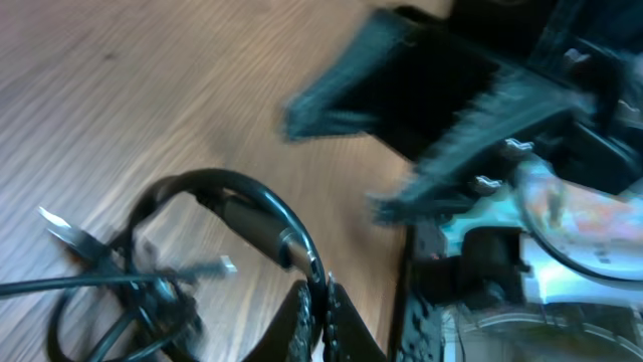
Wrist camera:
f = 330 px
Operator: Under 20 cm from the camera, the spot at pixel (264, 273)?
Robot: no
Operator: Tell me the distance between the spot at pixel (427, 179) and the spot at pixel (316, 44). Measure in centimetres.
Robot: 51.8 cm
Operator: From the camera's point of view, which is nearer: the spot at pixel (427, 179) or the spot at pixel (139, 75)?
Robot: the spot at pixel (427, 179)
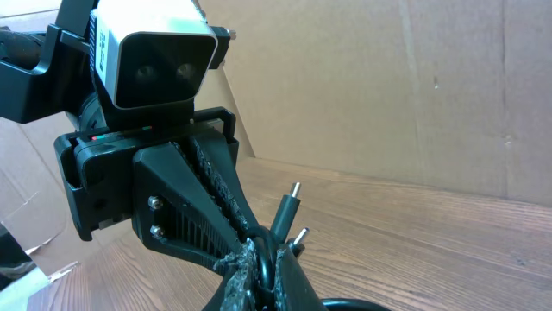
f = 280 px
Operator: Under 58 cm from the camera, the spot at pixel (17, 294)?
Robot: no
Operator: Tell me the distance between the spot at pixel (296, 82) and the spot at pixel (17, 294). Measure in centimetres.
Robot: 101.4 cm
